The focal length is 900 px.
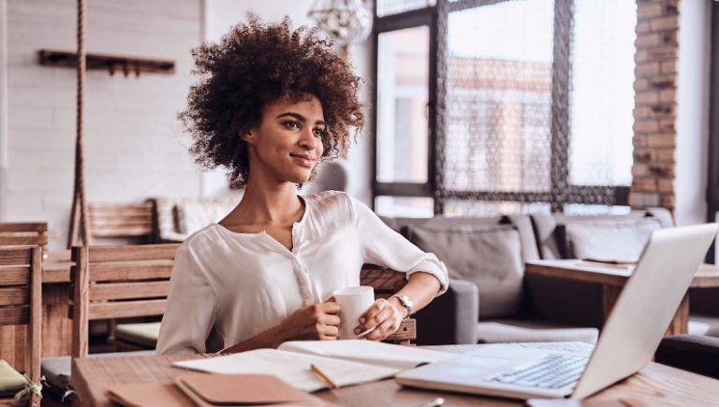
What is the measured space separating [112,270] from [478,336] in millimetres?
1706

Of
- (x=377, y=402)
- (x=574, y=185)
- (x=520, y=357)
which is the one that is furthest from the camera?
(x=574, y=185)

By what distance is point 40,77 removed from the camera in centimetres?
613

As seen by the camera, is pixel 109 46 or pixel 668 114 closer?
pixel 668 114

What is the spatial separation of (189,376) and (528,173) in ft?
16.5

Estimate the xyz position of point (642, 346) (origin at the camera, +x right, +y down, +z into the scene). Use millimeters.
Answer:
(388, 196, 1231)

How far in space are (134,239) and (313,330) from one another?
521cm

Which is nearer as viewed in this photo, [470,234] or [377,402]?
[377,402]

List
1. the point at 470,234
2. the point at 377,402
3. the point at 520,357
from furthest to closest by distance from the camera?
the point at 470,234 > the point at 520,357 > the point at 377,402

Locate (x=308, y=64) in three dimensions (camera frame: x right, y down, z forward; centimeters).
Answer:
(-11, -29, 189)

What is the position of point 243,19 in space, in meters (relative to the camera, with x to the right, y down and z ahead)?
(-0.89, -1.41, 6.89)

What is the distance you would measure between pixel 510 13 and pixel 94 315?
4.14 metres

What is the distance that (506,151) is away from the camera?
20.1 ft

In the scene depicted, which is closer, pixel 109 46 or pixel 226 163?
pixel 226 163

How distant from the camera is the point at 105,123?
6352 millimetres

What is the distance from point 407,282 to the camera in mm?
1932

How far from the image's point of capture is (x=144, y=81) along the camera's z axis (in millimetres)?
6504

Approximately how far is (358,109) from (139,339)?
70.8 inches

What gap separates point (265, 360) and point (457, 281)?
8.63ft

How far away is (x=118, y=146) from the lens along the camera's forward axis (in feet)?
21.0

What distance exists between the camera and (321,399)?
1115 mm

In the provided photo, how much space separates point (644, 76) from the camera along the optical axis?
17.0 ft

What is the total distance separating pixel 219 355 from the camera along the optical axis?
1421 millimetres
